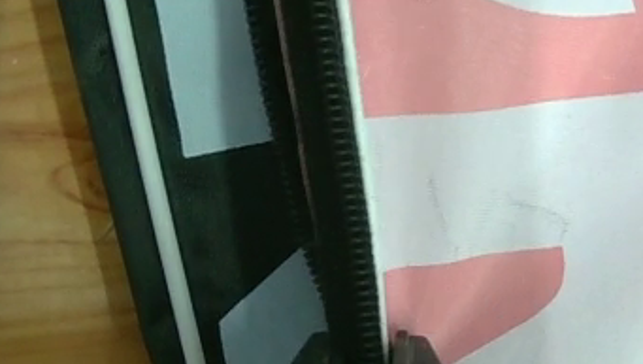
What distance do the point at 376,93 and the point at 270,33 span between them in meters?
0.023

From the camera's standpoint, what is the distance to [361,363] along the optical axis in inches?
4.98

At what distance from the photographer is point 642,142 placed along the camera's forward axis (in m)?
0.176

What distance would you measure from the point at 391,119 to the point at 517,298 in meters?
0.046

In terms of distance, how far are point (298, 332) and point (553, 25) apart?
81 mm

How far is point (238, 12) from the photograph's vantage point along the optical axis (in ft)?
0.449

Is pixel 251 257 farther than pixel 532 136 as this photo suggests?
No

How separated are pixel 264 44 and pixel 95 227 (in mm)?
42

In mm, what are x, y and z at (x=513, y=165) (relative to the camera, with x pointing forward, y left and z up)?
(162, -39, 3)

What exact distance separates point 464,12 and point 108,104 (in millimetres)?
70

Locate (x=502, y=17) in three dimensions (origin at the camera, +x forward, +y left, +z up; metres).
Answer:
(0.161, -0.036, 0.032)

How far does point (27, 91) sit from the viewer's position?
5.30 inches

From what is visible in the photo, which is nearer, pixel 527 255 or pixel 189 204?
pixel 189 204

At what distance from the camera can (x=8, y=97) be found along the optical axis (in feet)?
0.436

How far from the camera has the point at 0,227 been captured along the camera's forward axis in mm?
131

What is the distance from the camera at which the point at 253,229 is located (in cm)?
13.9

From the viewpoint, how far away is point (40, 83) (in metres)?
0.136

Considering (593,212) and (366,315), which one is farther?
(593,212)

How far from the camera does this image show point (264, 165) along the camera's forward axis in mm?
140

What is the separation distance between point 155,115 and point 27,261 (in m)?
0.032

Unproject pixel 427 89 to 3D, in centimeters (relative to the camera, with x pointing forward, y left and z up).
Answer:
(15.4, -2.0, 1.7)
